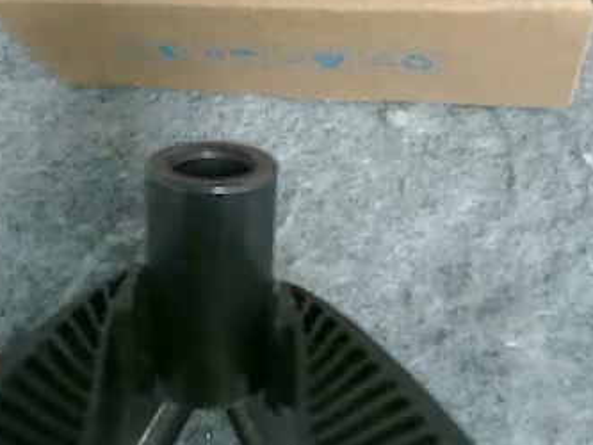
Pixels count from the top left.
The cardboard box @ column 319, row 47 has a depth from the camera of 8 in.
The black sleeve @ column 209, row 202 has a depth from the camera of 4 in.
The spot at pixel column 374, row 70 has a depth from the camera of 8 in.
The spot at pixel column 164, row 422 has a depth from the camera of 8 in.
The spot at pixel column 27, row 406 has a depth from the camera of 4 in.
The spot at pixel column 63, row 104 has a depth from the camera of 10 in.
